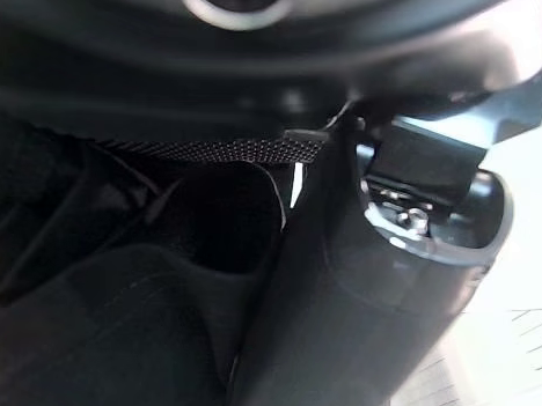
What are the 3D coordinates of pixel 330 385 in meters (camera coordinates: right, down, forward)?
(0.012, 0.035, 0.066)

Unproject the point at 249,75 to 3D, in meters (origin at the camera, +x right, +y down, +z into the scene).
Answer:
(-0.003, -0.018, 0.052)

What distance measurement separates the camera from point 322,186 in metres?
0.064

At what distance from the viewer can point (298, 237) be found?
0.067m

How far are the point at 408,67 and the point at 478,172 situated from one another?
0.027 m

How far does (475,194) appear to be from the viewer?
6.3cm

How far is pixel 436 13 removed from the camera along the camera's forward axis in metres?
0.045

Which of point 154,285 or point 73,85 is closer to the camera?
point 73,85

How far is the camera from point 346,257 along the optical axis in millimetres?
58

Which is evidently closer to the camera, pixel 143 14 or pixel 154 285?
pixel 143 14

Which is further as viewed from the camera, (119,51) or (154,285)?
(154,285)

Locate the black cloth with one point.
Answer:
(72,331)

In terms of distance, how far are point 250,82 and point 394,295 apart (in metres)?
0.041

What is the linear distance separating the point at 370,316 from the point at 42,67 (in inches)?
2.59

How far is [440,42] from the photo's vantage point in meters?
0.047

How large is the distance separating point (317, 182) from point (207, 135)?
2.2 centimetres

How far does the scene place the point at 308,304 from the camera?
0.064 metres

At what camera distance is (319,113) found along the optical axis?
60 millimetres
